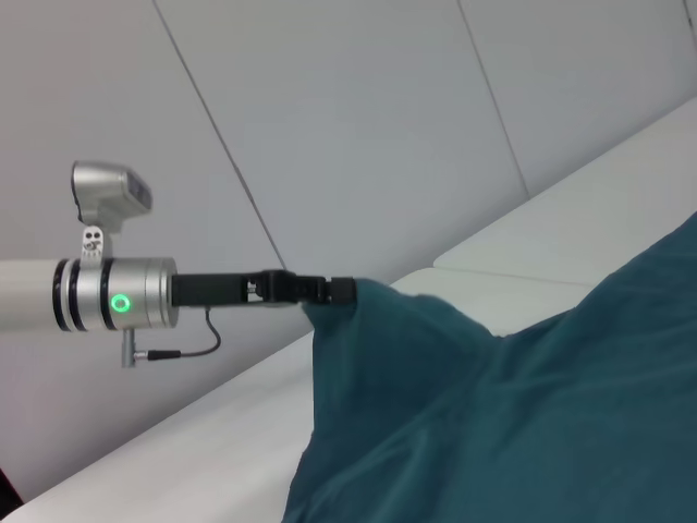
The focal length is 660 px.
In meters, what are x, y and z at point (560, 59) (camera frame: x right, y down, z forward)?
(0.308, -0.307, 0.995)

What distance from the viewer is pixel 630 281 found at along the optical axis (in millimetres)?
583

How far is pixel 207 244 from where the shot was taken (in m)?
0.842

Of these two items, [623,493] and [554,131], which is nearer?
[623,493]

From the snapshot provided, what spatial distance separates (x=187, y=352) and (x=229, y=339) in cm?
5.4

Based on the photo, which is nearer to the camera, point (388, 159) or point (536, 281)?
point (536, 281)

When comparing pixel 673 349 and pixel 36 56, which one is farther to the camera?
pixel 36 56

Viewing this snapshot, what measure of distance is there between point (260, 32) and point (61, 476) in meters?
0.592

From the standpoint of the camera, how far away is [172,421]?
78.2 centimetres

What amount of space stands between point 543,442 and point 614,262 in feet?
0.914

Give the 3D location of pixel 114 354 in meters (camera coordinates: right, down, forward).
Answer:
(-0.290, 0.109, 0.805)

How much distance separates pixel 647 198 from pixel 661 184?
39mm

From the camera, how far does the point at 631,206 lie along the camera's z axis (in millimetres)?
763

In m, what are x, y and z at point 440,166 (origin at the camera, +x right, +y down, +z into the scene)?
(0.124, -0.142, 0.951)

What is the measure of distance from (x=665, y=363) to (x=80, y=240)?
638 mm

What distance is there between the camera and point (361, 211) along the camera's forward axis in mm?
914

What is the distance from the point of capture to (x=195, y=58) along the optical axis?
81.4 cm

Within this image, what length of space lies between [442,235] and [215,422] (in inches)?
16.91

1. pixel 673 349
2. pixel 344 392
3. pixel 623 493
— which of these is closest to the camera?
pixel 623 493

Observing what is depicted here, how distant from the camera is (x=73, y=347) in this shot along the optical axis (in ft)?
2.582

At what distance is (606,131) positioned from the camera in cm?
104.3

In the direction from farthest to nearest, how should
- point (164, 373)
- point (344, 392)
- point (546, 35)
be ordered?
1. point (546, 35)
2. point (164, 373)
3. point (344, 392)

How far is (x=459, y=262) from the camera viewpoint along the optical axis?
33.48 inches
